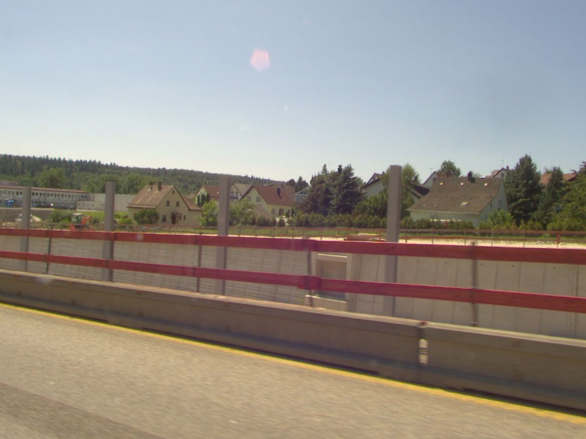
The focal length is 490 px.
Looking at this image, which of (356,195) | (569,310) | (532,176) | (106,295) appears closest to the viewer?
(106,295)

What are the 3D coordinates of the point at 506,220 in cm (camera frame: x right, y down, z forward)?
(2559, 11, 5842)

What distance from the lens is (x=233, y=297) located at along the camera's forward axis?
39676 millimetres

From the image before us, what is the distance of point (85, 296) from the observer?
23.4 feet

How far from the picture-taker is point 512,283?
29317mm

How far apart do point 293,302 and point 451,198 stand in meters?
37.7

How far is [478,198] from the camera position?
2540 inches

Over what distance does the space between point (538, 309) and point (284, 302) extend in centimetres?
1725

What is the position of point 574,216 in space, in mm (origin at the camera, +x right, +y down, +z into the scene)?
(30986, -362, 53670)

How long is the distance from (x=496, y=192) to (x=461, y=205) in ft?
20.1

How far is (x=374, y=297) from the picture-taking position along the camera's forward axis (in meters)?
33.5

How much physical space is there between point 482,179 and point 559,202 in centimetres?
1004

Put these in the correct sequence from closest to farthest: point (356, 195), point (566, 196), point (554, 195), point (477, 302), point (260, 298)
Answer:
1. point (477, 302)
2. point (260, 298)
3. point (566, 196)
4. point (554, 195)
5. point (356, 195)

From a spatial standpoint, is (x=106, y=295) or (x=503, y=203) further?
(x=503, y=203)

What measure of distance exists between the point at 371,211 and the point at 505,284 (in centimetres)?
4202

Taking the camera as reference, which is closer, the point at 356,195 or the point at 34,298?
the point at 34,298

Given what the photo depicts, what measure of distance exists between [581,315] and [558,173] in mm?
44488

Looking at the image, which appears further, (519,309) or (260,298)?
(260,298)

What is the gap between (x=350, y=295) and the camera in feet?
111

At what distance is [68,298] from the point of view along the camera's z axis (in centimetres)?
735

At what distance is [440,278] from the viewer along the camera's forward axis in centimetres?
3149

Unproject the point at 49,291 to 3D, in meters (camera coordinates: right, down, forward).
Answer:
(-3.82, 1.09, 7.64)

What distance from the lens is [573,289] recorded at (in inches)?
1090
